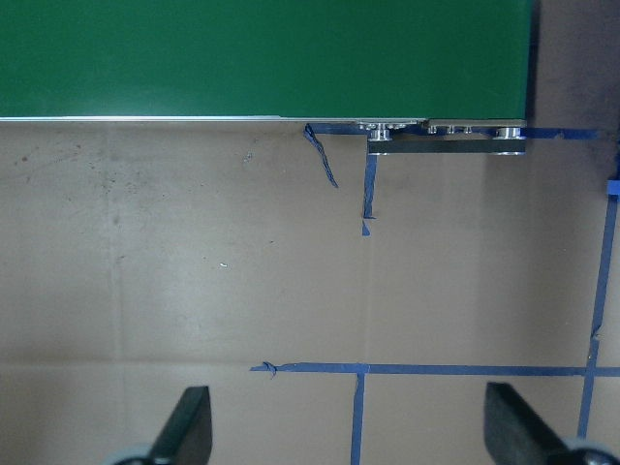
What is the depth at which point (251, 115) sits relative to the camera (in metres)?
0.355

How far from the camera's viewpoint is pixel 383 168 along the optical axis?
16.98 inches

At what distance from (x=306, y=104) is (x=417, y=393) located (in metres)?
0.312

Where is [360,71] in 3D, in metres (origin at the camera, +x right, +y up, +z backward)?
(0.038, 0.126, -0.351)

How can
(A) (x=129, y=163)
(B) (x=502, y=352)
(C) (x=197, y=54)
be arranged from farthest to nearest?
(B) (x=502, y=352) > (A) (x=129, y=163) > (C) (x=197, y=54)

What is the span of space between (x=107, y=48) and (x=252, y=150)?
0.475 ft

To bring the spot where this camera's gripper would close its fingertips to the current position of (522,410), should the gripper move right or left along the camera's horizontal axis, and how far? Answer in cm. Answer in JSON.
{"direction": "right", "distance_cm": 4.6}

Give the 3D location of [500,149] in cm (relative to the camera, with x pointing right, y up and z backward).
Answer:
(15.0, 6.6, -36.0)

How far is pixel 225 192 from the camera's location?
433 mm

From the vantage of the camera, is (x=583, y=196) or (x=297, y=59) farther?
(x=583, y=196)

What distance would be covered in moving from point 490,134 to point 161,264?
32.4 cm

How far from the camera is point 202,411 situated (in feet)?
0.446

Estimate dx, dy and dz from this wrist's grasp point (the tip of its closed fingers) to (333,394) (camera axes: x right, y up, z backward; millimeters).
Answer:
(11, -110, -307)

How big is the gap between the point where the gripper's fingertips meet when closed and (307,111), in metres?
0.248

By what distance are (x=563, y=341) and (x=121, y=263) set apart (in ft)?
1.483

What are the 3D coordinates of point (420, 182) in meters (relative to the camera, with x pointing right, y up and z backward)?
(0.105, 0.048, -0.434)

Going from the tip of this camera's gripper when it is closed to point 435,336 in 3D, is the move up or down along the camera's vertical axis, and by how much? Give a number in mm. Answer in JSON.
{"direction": "down", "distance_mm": 48}

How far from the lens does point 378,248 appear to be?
1.455 feet

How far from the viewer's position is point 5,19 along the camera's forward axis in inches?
13.57

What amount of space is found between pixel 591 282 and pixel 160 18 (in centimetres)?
46.3

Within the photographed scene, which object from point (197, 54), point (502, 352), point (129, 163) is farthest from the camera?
point (502, 352)

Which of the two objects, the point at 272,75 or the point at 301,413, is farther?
the point at 301,413

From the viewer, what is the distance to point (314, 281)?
0.448m

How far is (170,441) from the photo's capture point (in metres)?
0.112

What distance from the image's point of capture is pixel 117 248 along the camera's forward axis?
44.1 cm

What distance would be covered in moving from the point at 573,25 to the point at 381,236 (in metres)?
0.261

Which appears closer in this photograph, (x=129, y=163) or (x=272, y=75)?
(x=272, y=75)
